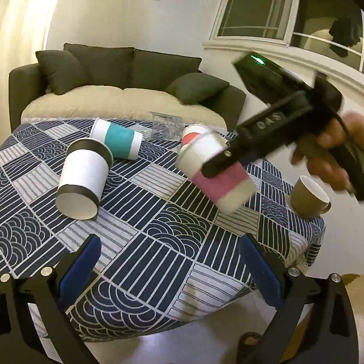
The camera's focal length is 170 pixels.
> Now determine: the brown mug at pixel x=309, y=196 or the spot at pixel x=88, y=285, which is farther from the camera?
The brown mug at pixel x=309, y=196 is farther.
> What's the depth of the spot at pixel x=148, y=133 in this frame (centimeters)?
I'd estimate 43.5 centimeters.
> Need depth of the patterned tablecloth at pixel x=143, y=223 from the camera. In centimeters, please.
Looks like 21.5 centimeters.
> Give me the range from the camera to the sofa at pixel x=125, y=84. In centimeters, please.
Somewhere near 108.3 centimeters.
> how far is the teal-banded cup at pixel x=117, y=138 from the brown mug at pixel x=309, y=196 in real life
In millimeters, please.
Around 404 millimeters, point to point.
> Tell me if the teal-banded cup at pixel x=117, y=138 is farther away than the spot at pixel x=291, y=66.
No.
